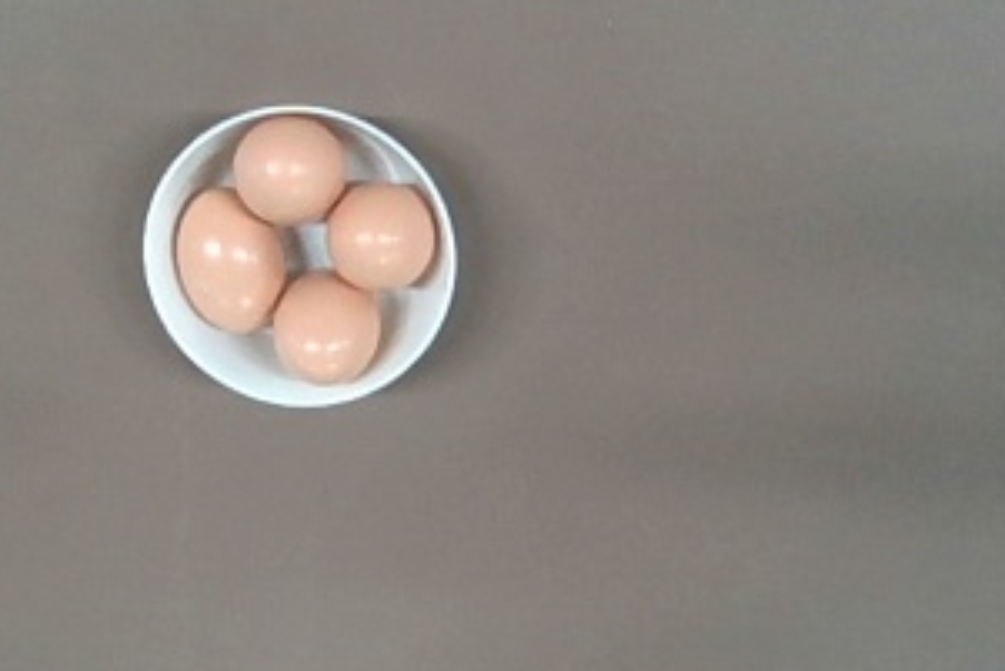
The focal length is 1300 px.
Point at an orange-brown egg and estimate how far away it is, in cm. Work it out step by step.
Location: (325, 332)
Edge pixels: (327, 275), (327, 382)
Size in pixels = 382 - 275 = 107 px
Actual size ~ 4.1 cm
Distance from the camera = focal length * actual size / size in pixels = 1300 * 4.1 / 107 = 49.8 cm
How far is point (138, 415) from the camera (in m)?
0.567
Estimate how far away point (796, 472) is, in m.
0.561
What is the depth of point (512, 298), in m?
0.540
